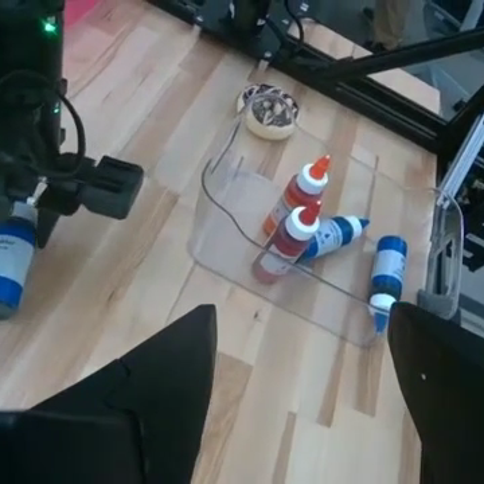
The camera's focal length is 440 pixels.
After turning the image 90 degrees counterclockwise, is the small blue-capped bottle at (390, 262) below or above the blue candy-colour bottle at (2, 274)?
above

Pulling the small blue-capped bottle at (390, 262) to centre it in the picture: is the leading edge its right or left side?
left

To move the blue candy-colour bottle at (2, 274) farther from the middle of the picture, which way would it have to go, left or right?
left

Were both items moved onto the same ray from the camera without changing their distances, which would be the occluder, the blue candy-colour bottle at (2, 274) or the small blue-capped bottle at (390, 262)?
the blue candy-colour bottle

